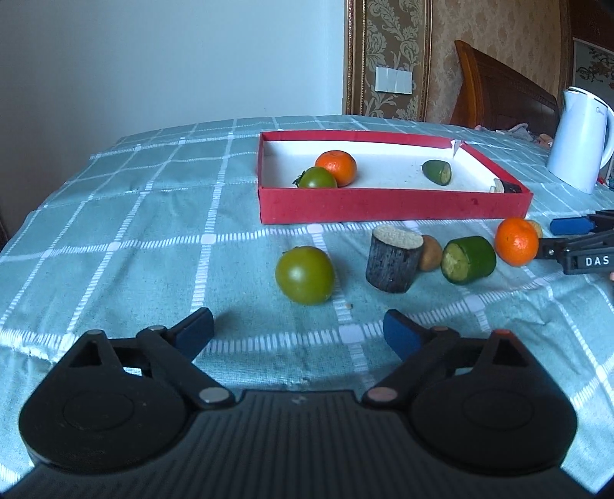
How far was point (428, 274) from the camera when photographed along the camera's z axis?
193 mm

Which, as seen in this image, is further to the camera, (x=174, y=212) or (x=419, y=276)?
(x=174, y=212)

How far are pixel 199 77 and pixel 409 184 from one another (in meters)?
0.702

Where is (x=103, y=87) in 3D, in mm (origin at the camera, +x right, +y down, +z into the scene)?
(-558, -444, 585)

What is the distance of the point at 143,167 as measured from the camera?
14.73 inches

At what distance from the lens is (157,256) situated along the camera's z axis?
0.686 feet

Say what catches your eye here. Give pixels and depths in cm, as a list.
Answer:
- green tomato [304,275]: 15.7 cm

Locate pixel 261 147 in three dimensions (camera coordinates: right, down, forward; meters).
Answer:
(-0.046, -0.119, 0.340)

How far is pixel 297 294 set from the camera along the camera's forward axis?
16.0 cm

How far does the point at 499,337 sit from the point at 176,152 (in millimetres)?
479

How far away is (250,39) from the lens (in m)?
0.688

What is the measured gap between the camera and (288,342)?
150mm

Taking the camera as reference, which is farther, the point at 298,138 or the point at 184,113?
the point at 184,113

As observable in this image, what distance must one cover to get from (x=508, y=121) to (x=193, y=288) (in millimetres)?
1718

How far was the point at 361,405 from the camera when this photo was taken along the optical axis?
58 millimetres

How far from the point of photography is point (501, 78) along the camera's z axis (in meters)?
1.041

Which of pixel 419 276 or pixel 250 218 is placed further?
pixel 250 218
